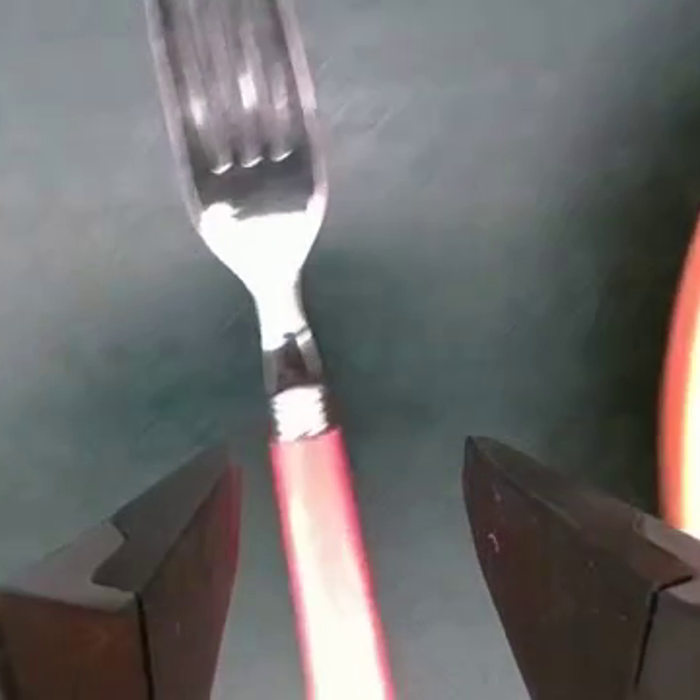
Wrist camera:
what vertical direction in the picture gets the gripper closer to the glossy pink-handled fork at pixel <273, 314>, down or up?
Options: down | up

up

Would the gripper's fingertips be past the glossy pink-handled fork at pixel <273, 314> after a 1 centimeter push forward?
Options: Yes | No

No

Is the glossy pink-handled fork at pixel <273, 314> currently left of the gripper?
Options: No | Yes

Yes

